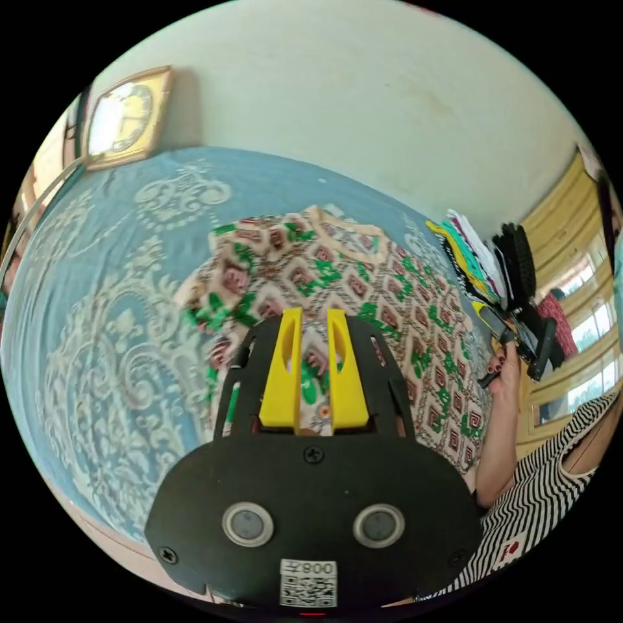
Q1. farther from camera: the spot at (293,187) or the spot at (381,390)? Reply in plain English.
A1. For the spot at (293,187) versus the spot at (381,390), the deeper object is the spot at (293,187).

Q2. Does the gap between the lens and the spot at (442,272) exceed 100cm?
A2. No.

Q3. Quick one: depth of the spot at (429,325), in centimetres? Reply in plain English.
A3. The spot at (429,325) lies at roughly 42.4cm from the camera.

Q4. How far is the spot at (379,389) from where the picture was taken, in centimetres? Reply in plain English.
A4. The range from the camera to the spot at (379,389) is 7.2cm.

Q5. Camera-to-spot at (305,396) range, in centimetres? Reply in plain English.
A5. Measured from the camera, the spot at (305,396) is 24.7cm away.

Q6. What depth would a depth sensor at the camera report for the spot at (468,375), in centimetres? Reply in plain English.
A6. The distance from the camera to the spot at (468,375) is 41.3cm.

